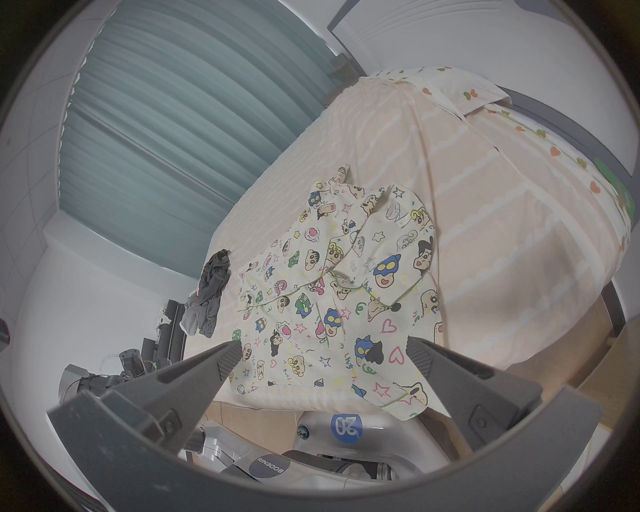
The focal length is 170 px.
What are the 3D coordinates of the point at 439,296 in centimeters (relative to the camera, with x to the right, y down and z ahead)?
(16.8, 5.7, 20.8)

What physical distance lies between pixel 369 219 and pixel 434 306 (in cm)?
20.0

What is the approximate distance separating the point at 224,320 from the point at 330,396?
57.2 cm

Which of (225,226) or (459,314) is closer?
(459,314)

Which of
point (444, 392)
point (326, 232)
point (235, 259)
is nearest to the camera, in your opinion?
point (444, 392)

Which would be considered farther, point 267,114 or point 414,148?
point 267,114

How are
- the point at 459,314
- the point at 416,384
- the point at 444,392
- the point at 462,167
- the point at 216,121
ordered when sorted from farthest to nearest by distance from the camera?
1. the point at 216,121
2. the point at 462,167
3. the point at 459,314
4. the point at 416,384
5. the point at 444,392

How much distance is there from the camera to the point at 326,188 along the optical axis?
48.3 cm

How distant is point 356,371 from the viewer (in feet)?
0.75

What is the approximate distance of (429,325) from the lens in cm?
18.4

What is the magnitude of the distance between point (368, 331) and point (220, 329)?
0.66 metres

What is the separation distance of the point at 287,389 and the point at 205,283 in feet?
2.37

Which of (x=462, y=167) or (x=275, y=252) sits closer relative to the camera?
(x=462, y=167)

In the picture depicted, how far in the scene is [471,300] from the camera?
177 mm

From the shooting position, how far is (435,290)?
202 millimetres

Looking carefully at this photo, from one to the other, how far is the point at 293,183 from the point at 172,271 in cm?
271.6

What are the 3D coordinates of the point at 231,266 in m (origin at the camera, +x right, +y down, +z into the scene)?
(-0.448, 0.052, 0.824)

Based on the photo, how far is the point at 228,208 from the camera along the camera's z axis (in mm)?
1755

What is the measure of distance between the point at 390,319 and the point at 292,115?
5.573ft

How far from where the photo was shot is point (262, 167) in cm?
153.9

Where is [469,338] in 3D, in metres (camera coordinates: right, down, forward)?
(0.190, 0.104, 0.162)

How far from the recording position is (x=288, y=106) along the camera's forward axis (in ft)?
3.86

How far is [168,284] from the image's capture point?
2096 mm
